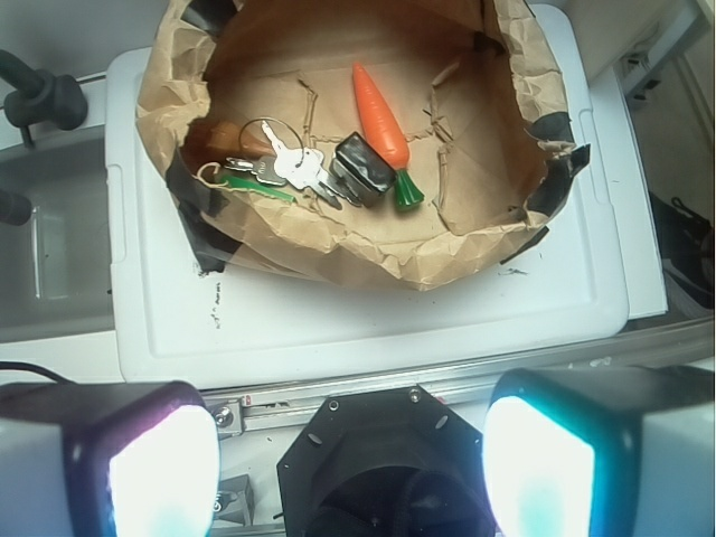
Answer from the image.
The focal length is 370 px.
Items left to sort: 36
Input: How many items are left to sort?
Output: 36 items
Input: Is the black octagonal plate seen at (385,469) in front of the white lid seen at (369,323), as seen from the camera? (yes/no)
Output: yes
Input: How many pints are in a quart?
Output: Two pints
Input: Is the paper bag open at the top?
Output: Yes, the paper bag is open.
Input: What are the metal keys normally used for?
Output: Opening locks
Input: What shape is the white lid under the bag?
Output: Rectangular with rounded corners
